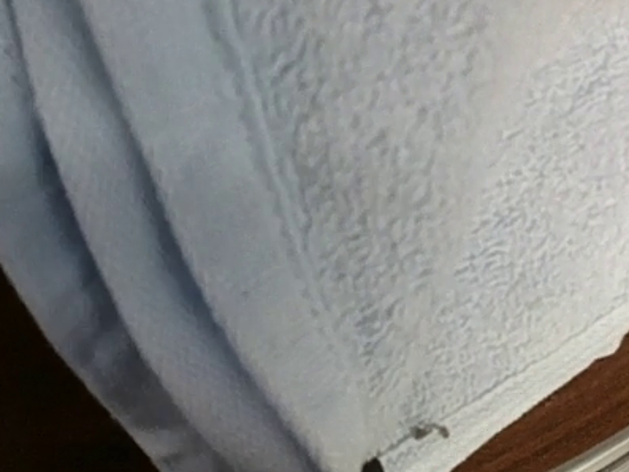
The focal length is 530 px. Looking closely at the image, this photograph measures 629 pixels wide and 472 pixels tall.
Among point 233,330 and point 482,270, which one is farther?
point 482,270

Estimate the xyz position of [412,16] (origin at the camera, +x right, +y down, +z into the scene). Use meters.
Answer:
(0.016, -0.035, 0.079)

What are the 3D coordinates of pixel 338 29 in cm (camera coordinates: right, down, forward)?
(0.4, -3.1, 7.7)

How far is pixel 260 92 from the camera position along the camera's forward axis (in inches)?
3.01

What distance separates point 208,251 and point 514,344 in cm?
7.3

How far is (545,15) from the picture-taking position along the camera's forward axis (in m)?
0.09

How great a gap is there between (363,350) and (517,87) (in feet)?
0.19

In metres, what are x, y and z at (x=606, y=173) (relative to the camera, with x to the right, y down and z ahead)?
(0.065, -0.013, 0.107)

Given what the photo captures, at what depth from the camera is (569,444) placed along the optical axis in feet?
0.52

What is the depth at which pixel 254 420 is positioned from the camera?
85 millimetres

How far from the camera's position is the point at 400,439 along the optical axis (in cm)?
10.8

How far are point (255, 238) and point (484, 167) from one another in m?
0.04

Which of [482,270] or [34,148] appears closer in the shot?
[34,148]

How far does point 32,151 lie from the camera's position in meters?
0.07

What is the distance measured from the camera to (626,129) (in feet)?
0.35

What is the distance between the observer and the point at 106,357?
0.272 ft

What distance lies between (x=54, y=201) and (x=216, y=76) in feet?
0.10

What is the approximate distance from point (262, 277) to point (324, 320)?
1.5cm

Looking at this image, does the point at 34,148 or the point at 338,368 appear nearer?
the point at 34,148

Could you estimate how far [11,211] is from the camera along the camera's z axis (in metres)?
0.07

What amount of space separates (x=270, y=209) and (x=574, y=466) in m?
0.16
